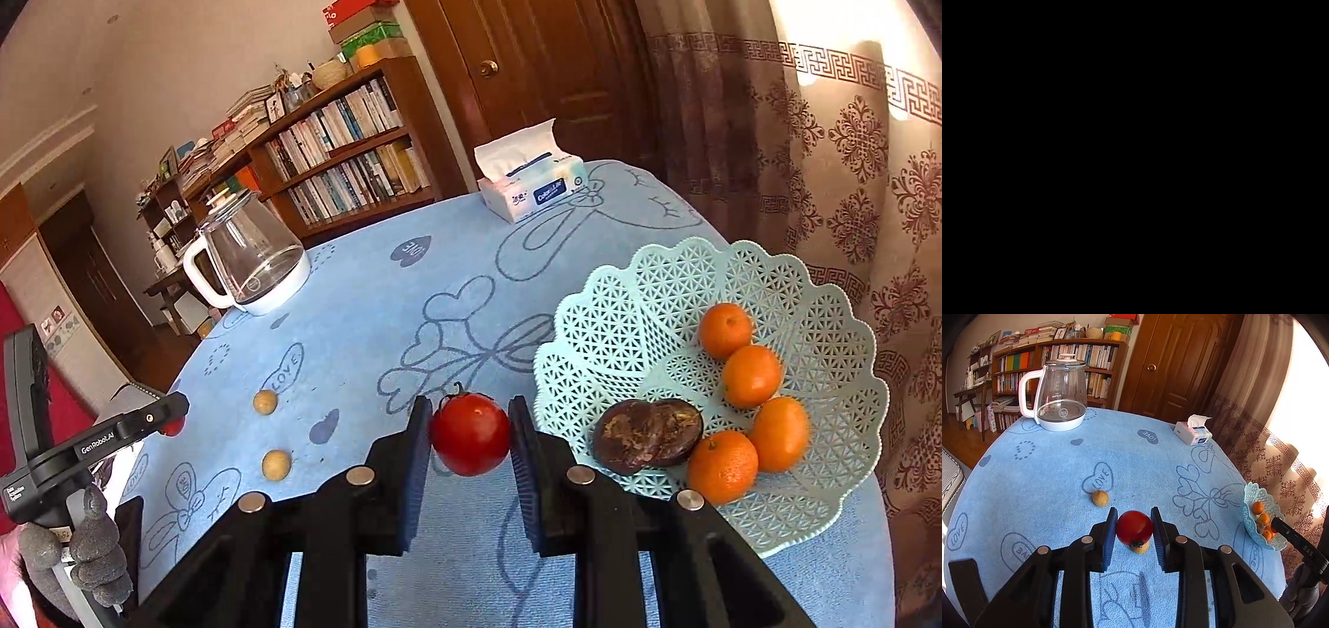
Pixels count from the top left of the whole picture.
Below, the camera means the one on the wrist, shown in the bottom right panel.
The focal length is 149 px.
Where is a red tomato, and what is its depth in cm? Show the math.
Position in the image: (1134, 527)
Edge pixels: (1117, 520), (1150, 537)
Apparent span = √((1150 − 1117)² + (537 − 520)²) = 37 px
True span ≈ 2.7 cm
Distance = focal length × true span / apparent span = 149 × 2.7 / 37 = 10.9 cm
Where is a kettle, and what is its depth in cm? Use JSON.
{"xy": [1060, 394], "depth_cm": 30.4}
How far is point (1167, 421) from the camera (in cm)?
138.1
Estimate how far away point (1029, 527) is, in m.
0.170
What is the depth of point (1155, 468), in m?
0.342
